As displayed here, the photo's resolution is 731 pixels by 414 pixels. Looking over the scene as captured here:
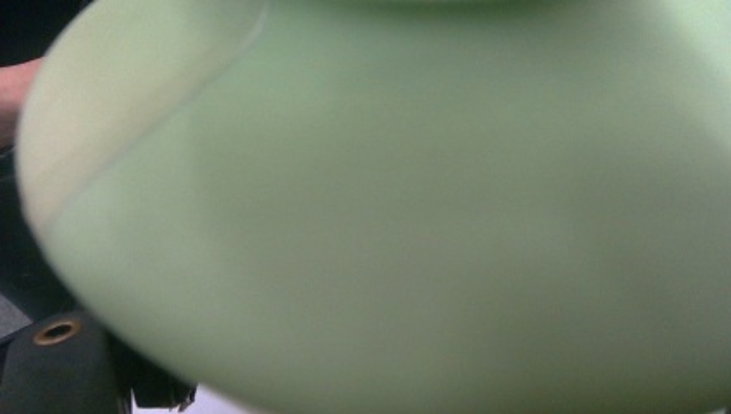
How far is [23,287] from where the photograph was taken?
0.398m

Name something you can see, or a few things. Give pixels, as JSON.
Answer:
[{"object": "green bottle", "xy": [414, 214]}]
